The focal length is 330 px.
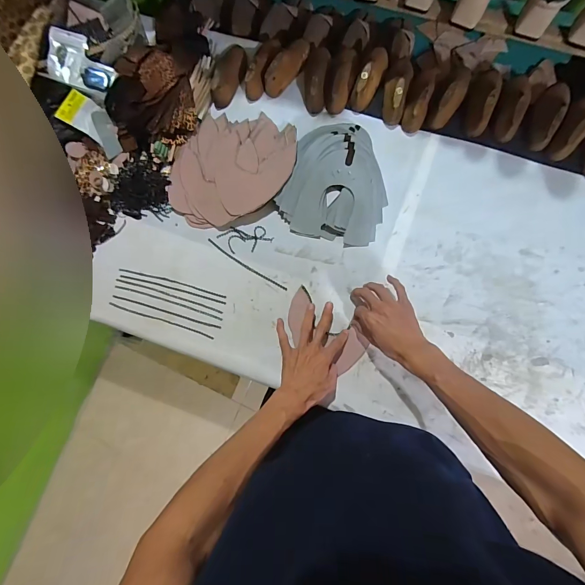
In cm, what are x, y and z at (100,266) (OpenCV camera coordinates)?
(-41.0, -5.6, 69.0)

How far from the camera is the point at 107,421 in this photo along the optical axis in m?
1.462

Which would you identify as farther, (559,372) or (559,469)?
(559,372)

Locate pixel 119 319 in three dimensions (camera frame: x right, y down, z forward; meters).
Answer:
(-0.351, 0.053, 0.653)

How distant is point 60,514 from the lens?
1.426 metres

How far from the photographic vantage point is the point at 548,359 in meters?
0.593

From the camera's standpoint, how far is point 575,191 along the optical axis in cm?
61.6

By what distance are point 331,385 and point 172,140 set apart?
0.586 meters

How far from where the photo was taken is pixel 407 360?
49.2 centimetres

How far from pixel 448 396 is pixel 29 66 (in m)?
0.995

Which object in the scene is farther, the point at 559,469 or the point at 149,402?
the point at 149,402

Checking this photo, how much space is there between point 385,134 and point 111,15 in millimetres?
641

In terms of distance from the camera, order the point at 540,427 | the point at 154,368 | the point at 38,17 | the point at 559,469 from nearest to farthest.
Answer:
the point at 559,469, the point at 540,427, the point at 38,17, the point at 154,368

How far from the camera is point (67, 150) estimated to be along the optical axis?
27.08 inches

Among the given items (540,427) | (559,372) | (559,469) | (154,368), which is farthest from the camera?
(154,368)

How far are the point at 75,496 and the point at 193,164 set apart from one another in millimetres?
1595

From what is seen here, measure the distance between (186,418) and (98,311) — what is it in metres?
1.046

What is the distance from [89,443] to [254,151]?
1.498 m

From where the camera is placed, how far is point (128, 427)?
148.5cm

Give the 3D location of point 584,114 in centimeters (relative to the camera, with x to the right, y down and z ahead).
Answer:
(51.8, -31.7, 59.1)

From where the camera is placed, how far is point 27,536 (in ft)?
4.681

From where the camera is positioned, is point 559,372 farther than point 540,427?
Yes

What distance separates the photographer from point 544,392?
1.935 feet
